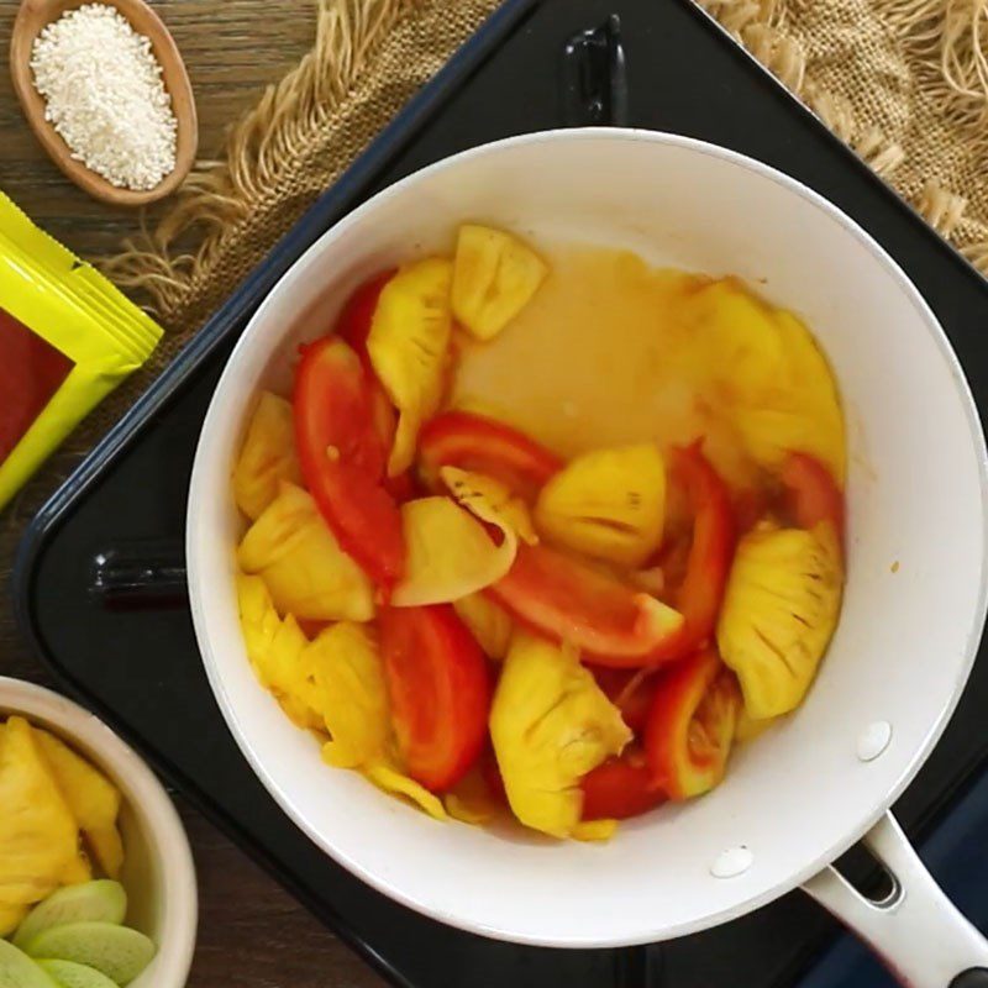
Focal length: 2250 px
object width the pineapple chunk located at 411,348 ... 2 cm
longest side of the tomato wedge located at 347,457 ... 6 cm
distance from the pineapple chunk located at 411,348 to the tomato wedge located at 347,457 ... 3 cm
